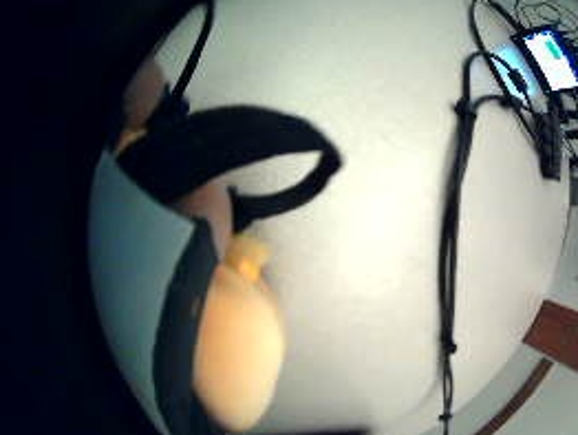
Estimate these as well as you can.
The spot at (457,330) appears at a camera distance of 2.9in.
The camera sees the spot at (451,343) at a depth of 2.6in.
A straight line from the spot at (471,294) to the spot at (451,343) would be 1.6in long.
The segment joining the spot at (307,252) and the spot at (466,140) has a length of 4.4in.
